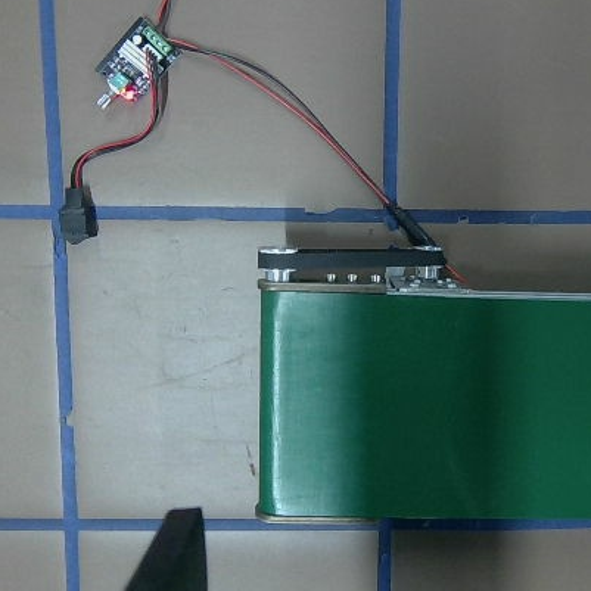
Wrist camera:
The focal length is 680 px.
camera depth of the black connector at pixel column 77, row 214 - 474 mm
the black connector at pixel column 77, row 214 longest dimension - 38 mm
